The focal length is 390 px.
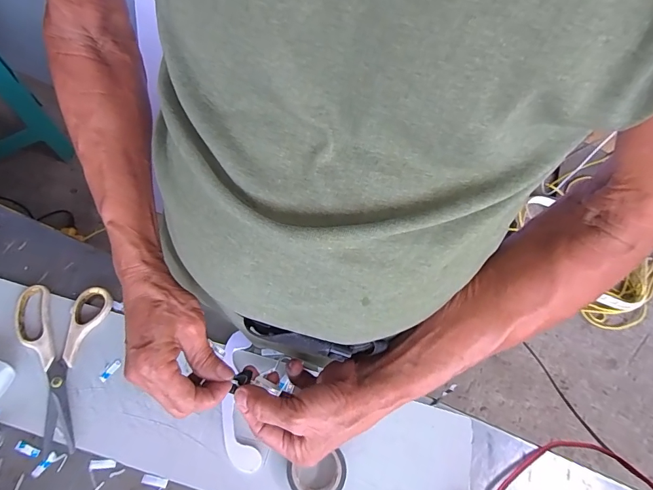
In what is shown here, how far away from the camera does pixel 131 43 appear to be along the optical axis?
361mm

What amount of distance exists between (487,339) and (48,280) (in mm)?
484

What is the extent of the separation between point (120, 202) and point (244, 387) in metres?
0.19

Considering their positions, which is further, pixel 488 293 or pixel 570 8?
pixel 488 293

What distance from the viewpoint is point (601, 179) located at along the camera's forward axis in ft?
0.97

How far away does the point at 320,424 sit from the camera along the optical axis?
304 millimetres

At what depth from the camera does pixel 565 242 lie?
30.5cm

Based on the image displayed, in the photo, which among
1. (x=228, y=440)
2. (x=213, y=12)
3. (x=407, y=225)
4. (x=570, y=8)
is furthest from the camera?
(x=228, y=440)

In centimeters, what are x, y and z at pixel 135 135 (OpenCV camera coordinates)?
(-18.0, -10.3, 35.2)

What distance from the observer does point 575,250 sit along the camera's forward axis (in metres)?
0.30

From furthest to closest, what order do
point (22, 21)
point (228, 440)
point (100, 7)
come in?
1. point (22, 21)
2. point (228, 440)
3. point (100, 7)

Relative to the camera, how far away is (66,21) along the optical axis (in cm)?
30.6

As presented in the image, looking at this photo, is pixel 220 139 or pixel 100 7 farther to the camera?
pixel 100 7

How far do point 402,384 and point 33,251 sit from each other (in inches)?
18.63

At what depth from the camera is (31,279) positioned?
0.45 metres

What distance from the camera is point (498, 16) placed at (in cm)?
15.1

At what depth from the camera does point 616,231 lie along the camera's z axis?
0.29 m

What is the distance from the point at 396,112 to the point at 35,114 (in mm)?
1676

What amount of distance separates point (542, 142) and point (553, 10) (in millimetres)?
101

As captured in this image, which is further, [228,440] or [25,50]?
[25,50]

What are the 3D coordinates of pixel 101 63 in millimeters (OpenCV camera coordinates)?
(-201, -162, 331)

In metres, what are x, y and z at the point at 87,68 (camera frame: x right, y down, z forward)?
(-0.208, -0.153, 0.321)

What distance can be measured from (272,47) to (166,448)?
38.6cm
